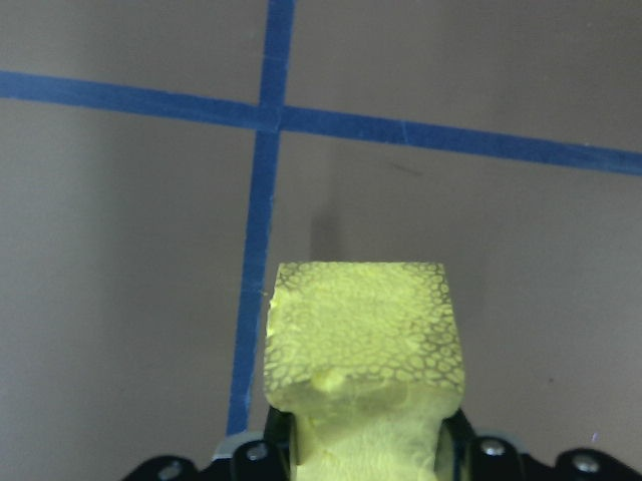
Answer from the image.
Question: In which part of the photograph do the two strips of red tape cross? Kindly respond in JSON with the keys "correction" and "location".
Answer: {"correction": "The strips of tape are blue, not red.", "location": "upper part, left of centre"}

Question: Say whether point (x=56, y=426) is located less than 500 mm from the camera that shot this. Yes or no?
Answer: yes

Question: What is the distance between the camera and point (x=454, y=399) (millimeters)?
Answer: 128

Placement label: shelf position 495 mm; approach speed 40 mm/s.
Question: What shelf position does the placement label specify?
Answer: The placement label specifies a shelf position of 495 mm.

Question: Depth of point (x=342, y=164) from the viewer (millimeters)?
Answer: 194

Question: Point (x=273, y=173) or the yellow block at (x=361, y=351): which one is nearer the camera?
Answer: yellow block at (x=361, y=351)

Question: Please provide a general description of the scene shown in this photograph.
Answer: A pale yellow object with a mottled, cracked-looking surface appears at the bottom centre, between dark parts fitted with screws. Behind it is a plain greyish-brown surface marked with two crossing strips of blue tape.

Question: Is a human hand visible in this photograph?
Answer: No, none is visible.

